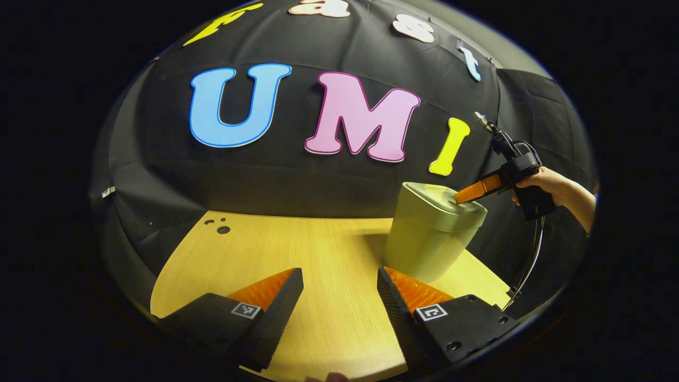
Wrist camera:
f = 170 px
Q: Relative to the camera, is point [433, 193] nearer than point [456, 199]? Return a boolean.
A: false
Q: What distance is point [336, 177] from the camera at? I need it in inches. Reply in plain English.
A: Maybe 22.2 in.
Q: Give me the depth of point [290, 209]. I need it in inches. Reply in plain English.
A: Close to 23.7 in.
